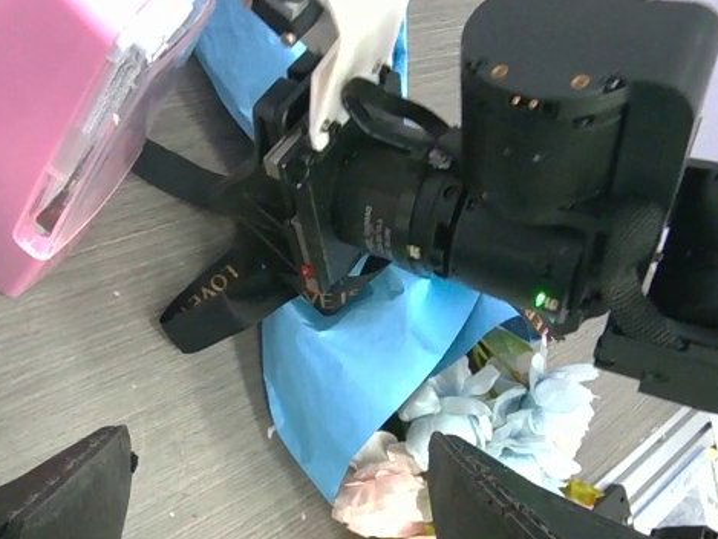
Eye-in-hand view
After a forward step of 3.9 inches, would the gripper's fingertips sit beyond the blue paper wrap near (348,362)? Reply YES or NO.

NO

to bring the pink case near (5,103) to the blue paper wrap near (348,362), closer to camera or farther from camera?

farther

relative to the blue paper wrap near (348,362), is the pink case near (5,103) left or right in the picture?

left

